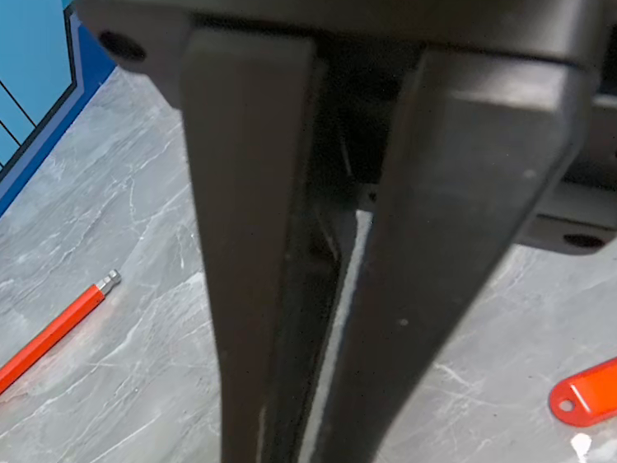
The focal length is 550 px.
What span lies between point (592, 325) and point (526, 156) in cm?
22.4

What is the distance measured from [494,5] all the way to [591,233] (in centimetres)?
5.9

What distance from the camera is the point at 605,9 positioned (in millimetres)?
76

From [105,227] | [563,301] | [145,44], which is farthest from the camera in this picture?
[105,227]

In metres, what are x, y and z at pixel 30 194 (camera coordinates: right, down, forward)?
(-0.314, -0.038, 0.616)

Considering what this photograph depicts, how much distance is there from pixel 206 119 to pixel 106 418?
307 mm

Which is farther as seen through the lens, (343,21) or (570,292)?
(570,292)

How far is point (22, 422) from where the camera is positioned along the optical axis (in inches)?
14.14

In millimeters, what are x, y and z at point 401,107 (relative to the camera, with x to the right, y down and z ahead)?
(11, -14, 72)

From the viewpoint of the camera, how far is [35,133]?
709mm

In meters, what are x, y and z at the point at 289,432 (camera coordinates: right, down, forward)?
(-0.003, 0.031, 0.089)

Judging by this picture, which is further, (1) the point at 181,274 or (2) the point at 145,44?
(1) the point at 181,274

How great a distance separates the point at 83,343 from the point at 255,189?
0.365 meters

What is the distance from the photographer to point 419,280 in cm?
7.2

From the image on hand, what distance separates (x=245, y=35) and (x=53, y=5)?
790 mm

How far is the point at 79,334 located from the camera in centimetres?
40.3

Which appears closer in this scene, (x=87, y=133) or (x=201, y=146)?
(x=201, y=146)

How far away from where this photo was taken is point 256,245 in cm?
7.6

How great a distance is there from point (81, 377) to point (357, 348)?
1.143 feet

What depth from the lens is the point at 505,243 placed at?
70mm

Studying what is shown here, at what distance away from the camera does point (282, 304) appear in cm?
7.7

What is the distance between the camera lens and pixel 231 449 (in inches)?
3.11

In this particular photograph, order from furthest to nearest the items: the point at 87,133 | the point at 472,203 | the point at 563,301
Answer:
the point at 87,133, the point at 563,301, the point at 472,203
